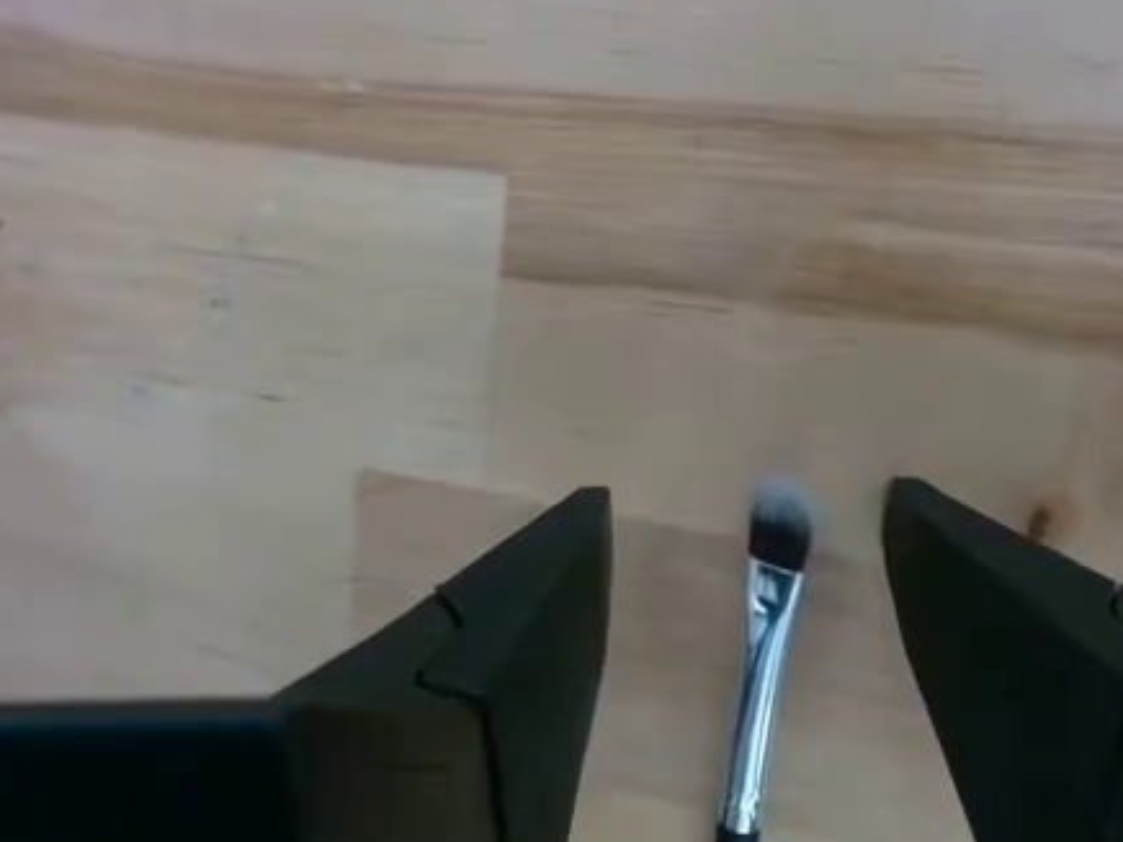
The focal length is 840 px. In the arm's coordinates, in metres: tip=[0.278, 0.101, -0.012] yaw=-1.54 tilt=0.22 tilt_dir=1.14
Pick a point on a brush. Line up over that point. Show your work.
Brush: at (766, 663)
Going straight down, the gripper lands at: (769, 523)
Offset right in the picture ≈ 0.000 m
Offset up in the picture ≈ -0.018 m
Picture right, in the arm's axes = (cos(yaw), sin(yaw)) = (cos(-1.54), sin(-1.54)) = (0.031, -1.000)
Picture up, in the arm's axes = (-sin(yaw), cos(yaw)) = (1.000, 0.031)
Move = offset right · picture right + offset up · picture up = 0.000 · (0.031, -1.000) + (-0.018) · (1.000, 0.031) = (-0.018, -0.001) m
Target = tip + move = (0.278, 0.101) + (-0.018, -0.001) = (0.260, 0.100) m
Length of the move = √((-0.018)² + (-0.001)²) = 0.018 m
Lined up to begin with (within 0.02 m)? 0.018 < 0.02, so yes
